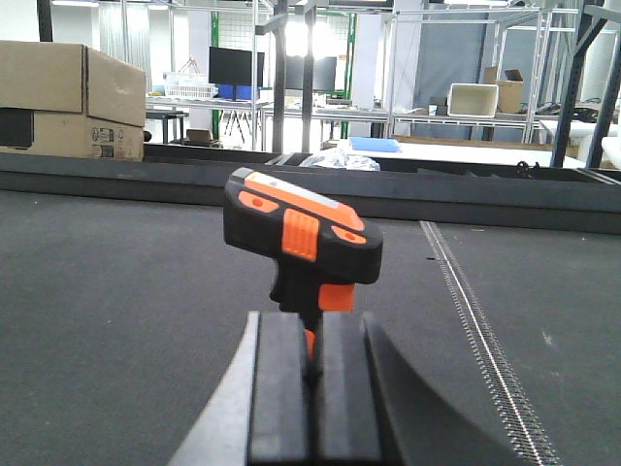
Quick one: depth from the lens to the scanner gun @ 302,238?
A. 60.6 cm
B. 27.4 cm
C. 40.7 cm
B. 27.4 cm

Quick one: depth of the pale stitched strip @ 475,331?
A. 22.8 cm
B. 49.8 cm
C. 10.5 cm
B. 49.8 cm

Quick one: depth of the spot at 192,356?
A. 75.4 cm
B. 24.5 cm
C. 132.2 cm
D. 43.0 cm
D. 43.0 cm

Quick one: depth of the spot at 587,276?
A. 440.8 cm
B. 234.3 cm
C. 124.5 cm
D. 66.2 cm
D. 66.2 cm

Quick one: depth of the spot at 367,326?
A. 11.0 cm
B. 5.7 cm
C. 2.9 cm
A. 11.0 cm

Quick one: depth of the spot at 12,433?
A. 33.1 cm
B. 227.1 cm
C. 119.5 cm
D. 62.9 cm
A. 33.1 cm

